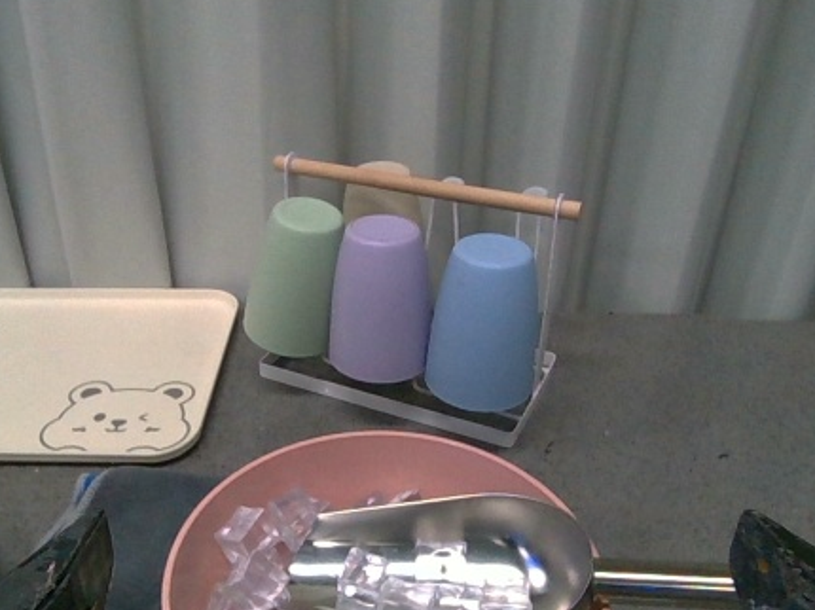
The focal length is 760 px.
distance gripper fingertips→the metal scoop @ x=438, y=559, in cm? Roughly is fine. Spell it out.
Twenty-seven centimetres
